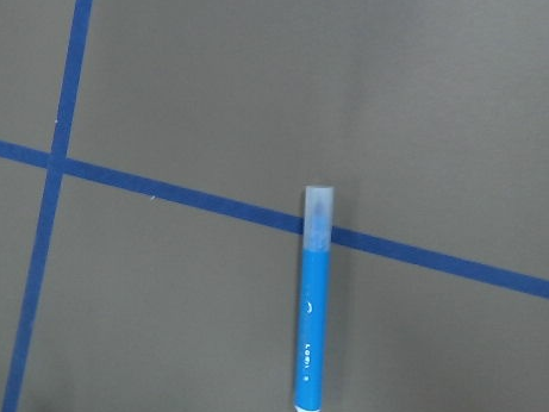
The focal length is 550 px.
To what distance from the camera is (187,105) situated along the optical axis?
12.29 inches

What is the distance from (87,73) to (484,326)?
0.27 m

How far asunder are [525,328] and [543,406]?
1.87 inches

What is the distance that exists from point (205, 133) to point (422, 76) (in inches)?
4.88

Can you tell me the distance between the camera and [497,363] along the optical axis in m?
0.32

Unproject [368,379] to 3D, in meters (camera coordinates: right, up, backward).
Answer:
(0.055, -0.101, -0.326)

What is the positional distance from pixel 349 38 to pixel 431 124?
65 mm

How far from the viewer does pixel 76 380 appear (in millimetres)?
347

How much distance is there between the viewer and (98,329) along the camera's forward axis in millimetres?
340

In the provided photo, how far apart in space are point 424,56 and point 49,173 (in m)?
0.23

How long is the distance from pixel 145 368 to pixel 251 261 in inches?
3.79

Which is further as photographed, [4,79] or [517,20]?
[4,79]

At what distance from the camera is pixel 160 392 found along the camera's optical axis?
1.122 feet

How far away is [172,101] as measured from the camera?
1.027 ft

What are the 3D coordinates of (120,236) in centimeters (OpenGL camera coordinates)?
(-9.2, -1.8, -32.9)

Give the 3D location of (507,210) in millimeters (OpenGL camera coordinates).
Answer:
(127, -2, -302)

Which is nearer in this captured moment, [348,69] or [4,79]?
[348,69]

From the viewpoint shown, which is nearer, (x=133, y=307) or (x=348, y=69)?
(x=348, y=69)

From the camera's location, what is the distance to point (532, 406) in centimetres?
31.8

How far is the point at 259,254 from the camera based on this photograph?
12.65 inches

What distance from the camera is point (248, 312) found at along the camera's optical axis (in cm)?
32.8
